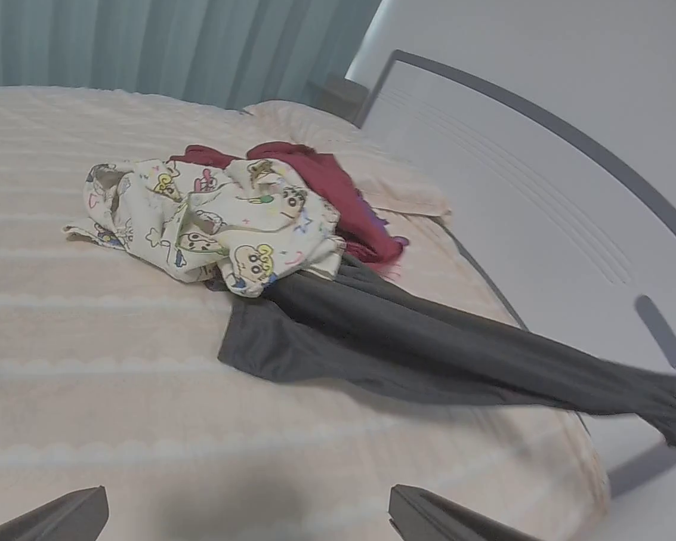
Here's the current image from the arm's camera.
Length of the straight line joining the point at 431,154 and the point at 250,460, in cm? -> Looks like 104.5 cm.
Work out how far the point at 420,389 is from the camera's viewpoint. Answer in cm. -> The depth is 30.1 cm.
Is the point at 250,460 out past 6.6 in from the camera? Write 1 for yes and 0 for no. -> 1
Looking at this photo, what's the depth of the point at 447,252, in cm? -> About 87.4 cm from the camera.
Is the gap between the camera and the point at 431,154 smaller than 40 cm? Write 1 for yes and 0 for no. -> 0
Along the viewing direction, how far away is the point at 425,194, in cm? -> The depth is 91.7 cm.
